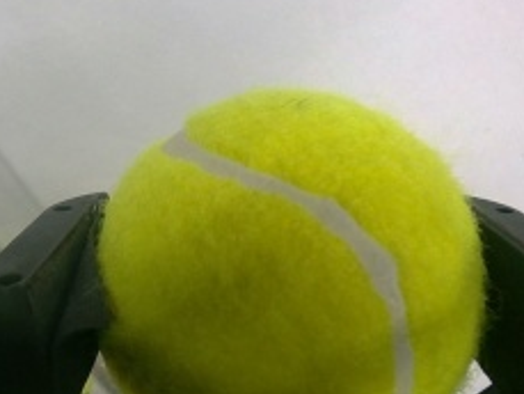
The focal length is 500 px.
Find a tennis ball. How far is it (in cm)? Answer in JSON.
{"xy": [291, 262], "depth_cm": 7.4}
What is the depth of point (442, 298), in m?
0.077
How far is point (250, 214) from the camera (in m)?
0.075
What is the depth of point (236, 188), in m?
0.076
